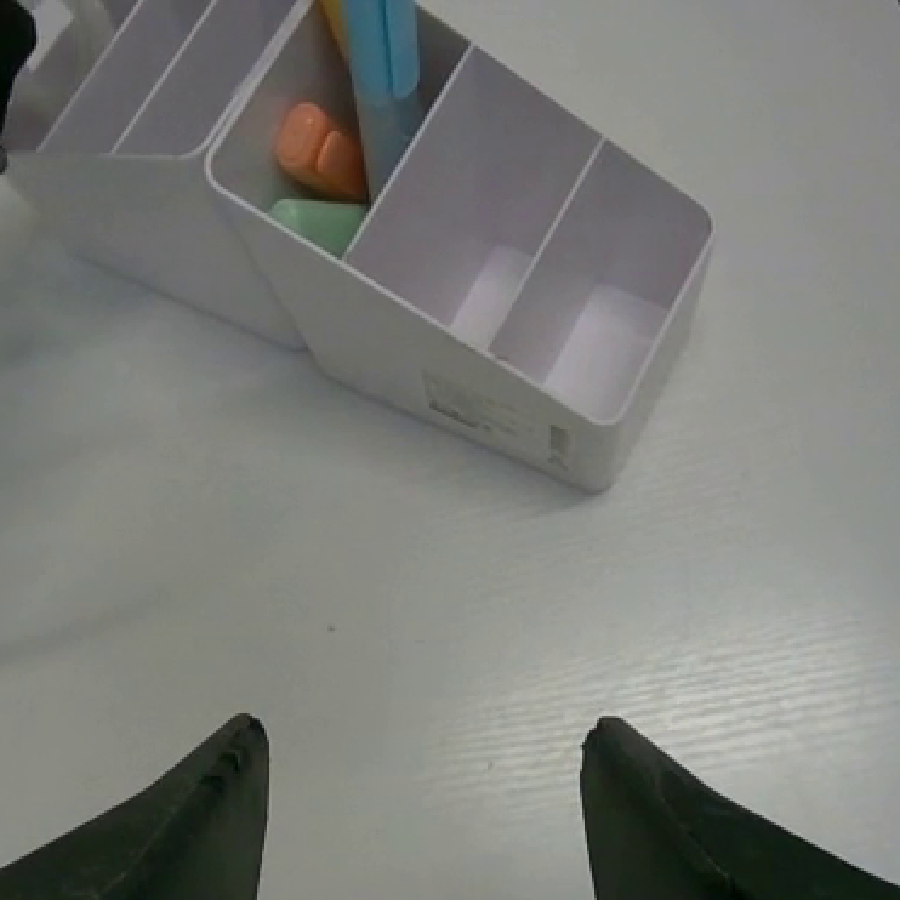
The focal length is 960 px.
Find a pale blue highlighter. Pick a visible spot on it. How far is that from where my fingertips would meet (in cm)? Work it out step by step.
Where the fingertips would meet: at (423, 739), depth ≈ 14.9 cm
Pale blue highlighter: at (394, 73), depth ≈ 29.7 cm
Forward = object depth − fingertip depth = 29.7 − 14.9 = 14.8 cm
Right of the fingertips ≈ -1.1 cm
Down from the fingertips ≈ -18.5 cm
Total distance = √(forward² + right² + down²) = √(14.8² + (-1.1)² + (-18.5)²) = 23.7 cm
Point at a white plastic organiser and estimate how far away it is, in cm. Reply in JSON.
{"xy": [486, 285], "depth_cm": 41.6}
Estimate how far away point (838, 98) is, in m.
0.424
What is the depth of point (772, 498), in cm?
38.3
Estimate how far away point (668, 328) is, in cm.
33.4
